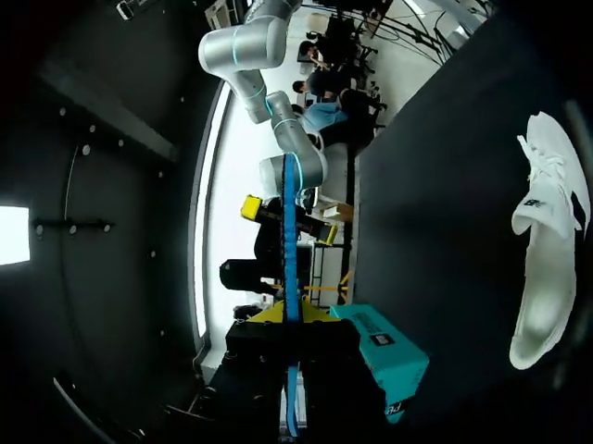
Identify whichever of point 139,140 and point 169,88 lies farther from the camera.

Point 169,88

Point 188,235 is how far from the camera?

About 2.79 m

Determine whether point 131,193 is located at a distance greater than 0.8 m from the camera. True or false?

True

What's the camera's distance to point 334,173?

About 3.20 m

